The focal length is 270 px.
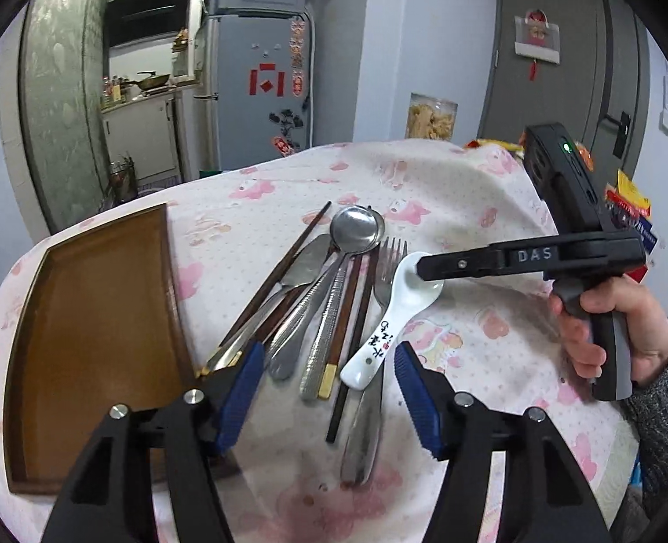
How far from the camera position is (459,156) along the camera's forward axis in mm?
319

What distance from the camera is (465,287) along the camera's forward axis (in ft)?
0.76

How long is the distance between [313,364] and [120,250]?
23.3 centimetres

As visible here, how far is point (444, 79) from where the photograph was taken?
0.89 meters

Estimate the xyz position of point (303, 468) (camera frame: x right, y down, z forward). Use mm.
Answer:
(-15, 102, 112)

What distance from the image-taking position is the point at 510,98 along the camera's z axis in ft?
3.13

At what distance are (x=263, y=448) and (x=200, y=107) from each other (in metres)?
1.09

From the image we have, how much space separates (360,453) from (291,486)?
0.04 meters

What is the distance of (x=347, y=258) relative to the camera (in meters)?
0.24

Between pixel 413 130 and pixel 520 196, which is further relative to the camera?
pixel 413 130

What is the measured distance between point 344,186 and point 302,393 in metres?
0.30

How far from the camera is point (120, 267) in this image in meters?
0.20

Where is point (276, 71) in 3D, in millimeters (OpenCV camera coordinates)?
(-199, -719, 760)

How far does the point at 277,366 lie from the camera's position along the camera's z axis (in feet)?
0.52

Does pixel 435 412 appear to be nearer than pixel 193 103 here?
Yes

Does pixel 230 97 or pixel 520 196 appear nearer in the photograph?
pixel 520 196

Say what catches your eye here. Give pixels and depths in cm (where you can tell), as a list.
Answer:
- fork (388, 270)
- jar (432, 116): 44.7 cm
- white ceramic spoon (388, 332): 17.1 cm
- knife (303, 265): 23.5 cm
- empty brown wooden tray (92, 336)
- steel ladle spoon (355, 229): 24.7 cm

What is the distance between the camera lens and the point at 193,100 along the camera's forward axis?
94.4 centimetres
